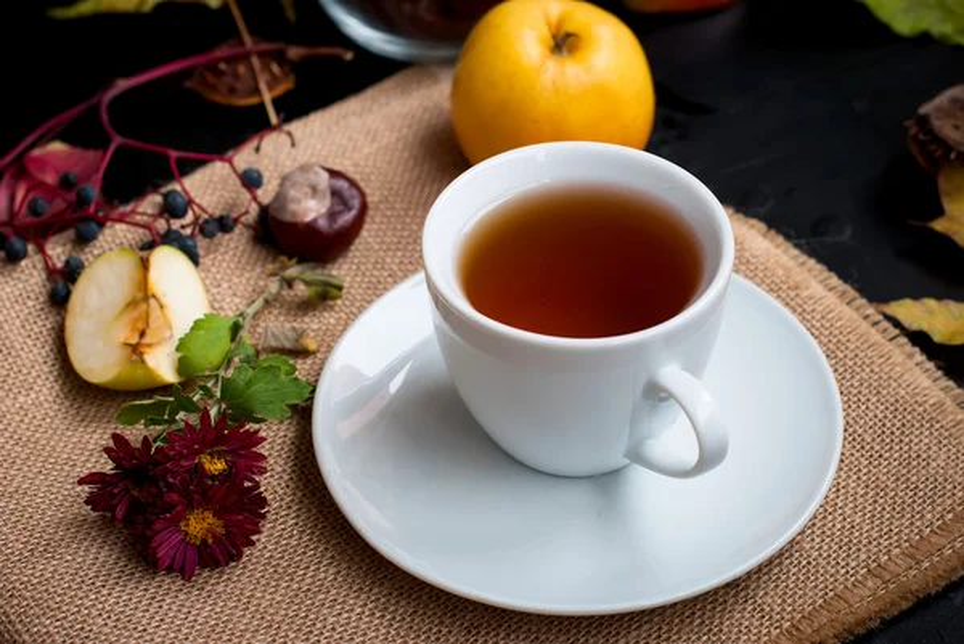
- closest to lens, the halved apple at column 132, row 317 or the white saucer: white saucer
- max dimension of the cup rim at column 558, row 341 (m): 0.080
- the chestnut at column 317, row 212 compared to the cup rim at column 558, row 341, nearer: cup rim
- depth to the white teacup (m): 0.401
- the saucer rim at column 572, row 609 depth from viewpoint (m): 0.404
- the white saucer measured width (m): 0.140
